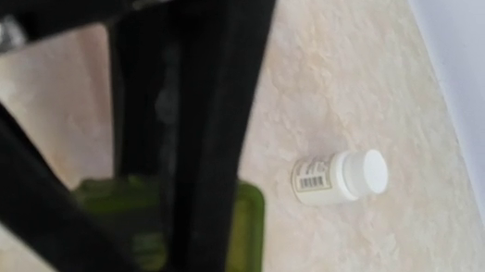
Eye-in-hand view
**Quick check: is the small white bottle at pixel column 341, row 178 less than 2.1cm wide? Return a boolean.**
False

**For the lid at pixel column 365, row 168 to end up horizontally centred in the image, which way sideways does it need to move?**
left

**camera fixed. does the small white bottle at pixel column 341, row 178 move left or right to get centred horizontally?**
left

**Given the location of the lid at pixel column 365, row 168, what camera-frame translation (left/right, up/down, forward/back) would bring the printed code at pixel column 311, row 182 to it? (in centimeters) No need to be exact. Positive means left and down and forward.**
-3, -1, -3

